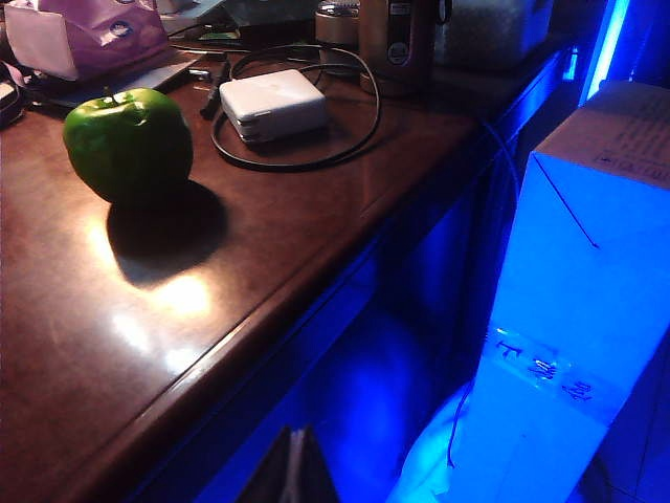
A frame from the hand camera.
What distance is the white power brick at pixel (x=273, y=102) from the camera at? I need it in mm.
Estimated at 408 mm.
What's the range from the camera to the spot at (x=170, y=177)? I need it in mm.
Approximately 322 mm.
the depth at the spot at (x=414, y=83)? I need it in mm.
Roughly 473 mm.
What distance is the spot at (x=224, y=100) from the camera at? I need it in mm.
Around 429 mm.
